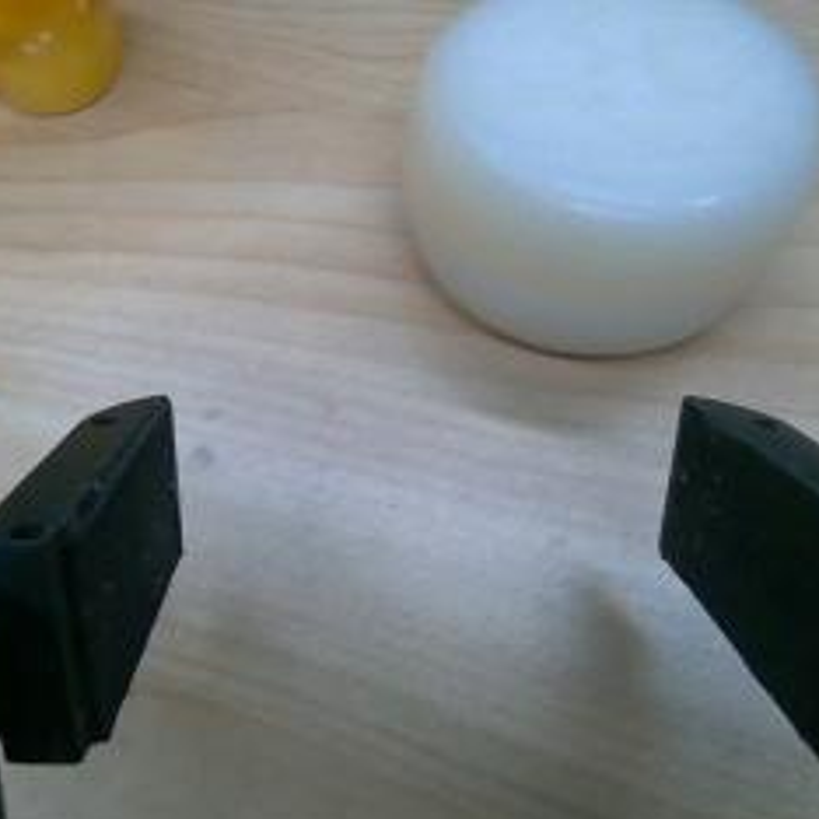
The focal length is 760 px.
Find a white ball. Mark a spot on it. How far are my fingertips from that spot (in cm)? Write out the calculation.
Where the fingertips would meet: pixel (419, 463), depth ≈ 11.2 cm
White ball: pixel (614, 134), depth ≈ 11.2 cm
Ahead = object depth − fingertip depth = 11.2 − 11.2 = 0.0 cm
Right of the fingertips ≈ 2.9 cm
Down from the fingertips ≈ -4.9 cm
Total distance = √(ahead² + right² + down²) = √(0.0² + 2.9² + (-4.9)²) = 5.7 cm
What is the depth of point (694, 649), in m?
0.112
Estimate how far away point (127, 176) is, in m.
0.160
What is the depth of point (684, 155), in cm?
11.1
